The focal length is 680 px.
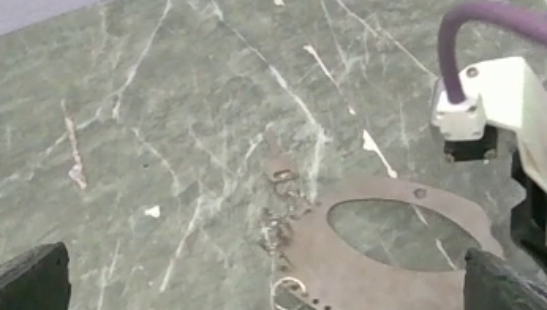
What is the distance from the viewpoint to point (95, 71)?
633 millimetres

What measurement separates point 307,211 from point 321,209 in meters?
0.01

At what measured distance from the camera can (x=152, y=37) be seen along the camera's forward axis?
652 mm

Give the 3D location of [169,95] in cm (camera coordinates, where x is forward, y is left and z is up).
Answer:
(60.3, 9.0, 5.1)

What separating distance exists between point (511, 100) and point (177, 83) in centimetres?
36.0

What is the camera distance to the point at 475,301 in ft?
0.45

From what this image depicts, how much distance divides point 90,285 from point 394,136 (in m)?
0.26

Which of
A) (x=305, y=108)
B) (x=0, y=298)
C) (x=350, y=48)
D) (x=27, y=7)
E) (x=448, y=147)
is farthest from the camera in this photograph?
(x=27, y=7)

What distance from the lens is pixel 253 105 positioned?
584 millimetres

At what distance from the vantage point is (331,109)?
57.1 cm

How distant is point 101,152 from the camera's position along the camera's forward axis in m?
0.57

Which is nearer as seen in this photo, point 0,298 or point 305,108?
point 0,298

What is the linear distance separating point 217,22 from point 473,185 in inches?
11.41

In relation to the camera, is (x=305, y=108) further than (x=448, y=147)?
Yes

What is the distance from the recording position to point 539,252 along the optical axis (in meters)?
0.33

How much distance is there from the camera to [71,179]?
559 millimetres

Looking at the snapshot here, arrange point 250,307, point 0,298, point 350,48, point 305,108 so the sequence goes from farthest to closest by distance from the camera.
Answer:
point 350,48 > point 305,108 > point 250,307 > point 0,298

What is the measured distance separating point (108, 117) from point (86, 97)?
0.04 m

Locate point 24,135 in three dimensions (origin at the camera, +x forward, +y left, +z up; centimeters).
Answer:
(59.5, 21.4, 1.7)

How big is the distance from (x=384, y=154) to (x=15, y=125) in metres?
0.32

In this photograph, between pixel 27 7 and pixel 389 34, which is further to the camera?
pixel 27 7

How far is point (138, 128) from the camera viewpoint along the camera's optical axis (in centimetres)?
58.5

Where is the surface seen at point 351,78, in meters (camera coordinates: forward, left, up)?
(0.590, -0.068, 0.066)
